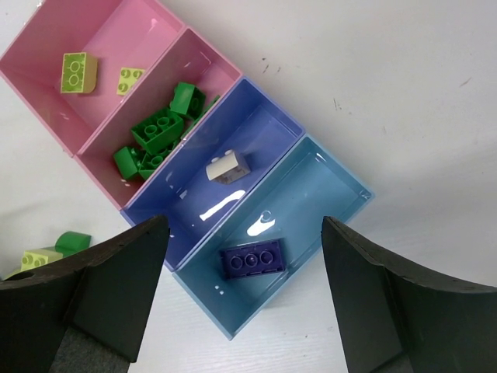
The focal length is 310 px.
Operator: What sign is the pink tray @ (126, 33)'s horizontal offset from centre if leftward counts as positive, negative or positive? Format: JSON
Robot: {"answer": "positive"}
Operator: Would the pink tray @ (126, 33) have to move leftward in the picture to reach its centre? Format: JSON
Robot: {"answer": "no"}
